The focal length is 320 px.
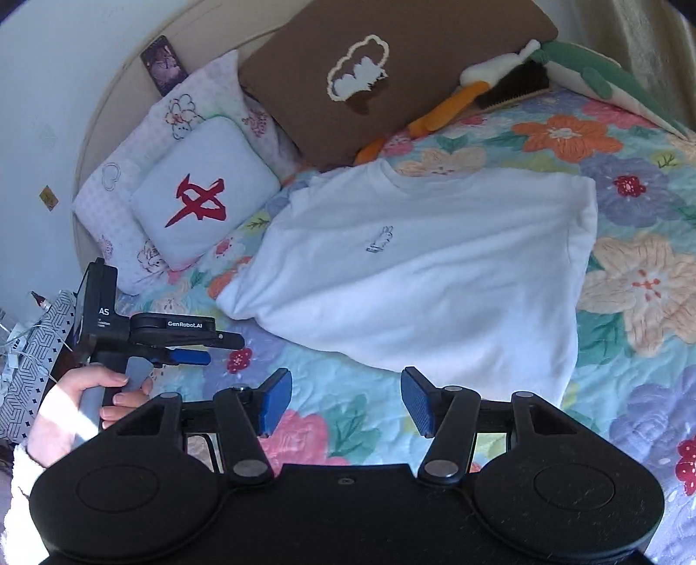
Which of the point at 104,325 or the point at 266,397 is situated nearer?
the point at 266,397

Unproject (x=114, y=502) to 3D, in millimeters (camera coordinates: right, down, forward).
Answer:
(-41, 35, 38)

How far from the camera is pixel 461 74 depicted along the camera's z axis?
476 millimetres

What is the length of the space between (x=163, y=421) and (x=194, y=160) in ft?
2.088

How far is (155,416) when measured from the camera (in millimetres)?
77

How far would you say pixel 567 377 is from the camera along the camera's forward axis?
18.9cm

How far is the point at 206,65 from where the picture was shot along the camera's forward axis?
50.6cm

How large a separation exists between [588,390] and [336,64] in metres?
0.606

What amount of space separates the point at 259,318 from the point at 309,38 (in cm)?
51.8

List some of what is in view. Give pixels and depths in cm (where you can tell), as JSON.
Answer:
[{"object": "floral quilt", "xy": [644, 278]}, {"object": "brown cushion", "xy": [383, 74], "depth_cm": 47.8}, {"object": "white T-shirt", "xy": [435, 270], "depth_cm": 32.2}]

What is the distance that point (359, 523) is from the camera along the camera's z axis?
1.76 inches

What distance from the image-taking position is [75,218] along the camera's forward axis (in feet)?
2.144

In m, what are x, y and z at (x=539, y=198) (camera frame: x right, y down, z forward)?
(0.213, -0.114, 0.297)

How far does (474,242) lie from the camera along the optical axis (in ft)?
1.041

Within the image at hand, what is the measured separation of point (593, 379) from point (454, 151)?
15.90 inches

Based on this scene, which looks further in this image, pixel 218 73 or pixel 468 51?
pixel 218 73

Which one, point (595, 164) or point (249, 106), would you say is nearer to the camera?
point (595, 164)

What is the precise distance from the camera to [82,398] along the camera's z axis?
0.204m
